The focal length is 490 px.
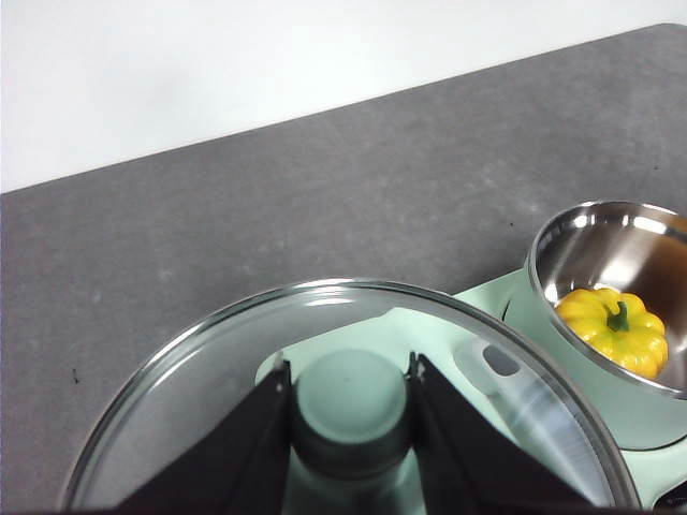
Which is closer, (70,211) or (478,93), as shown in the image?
(70,211)

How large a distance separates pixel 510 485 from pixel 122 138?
0.617 meters

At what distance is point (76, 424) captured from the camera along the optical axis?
1.288 feet

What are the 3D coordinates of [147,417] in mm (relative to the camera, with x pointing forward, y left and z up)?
(157, 65, -51)

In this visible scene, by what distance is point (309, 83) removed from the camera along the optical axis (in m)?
0.641

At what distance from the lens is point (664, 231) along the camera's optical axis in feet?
1.179

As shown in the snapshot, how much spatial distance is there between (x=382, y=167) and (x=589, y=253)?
11.48 inches

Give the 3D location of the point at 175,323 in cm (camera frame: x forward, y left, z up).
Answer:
(45.5, 16.4, -6.1)

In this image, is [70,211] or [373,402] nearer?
[373,402]

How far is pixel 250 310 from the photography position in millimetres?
186

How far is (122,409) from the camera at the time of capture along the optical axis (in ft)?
0.507

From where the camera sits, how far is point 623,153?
2.056ft

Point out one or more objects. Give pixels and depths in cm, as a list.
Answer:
- pumpkin (612, 329): 34.3 cm

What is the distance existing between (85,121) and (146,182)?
0.090 m

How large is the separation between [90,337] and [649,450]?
0.458 m

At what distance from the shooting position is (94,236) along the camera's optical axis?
0.522 m

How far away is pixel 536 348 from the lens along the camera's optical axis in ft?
0.555

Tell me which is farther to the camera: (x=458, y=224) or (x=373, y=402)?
(x=458, y=224)
